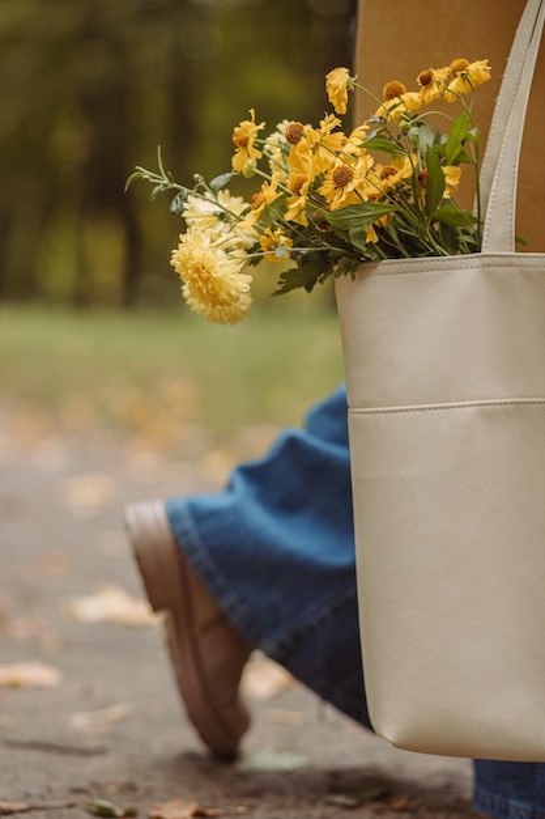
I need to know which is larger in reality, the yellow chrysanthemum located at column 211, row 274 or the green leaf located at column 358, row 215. the yellow chrysanthemum
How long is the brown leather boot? approximately 0.30 m
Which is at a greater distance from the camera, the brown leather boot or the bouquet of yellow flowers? the brown leather boot
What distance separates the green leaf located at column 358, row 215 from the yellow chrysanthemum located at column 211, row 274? approximately 0.14 m
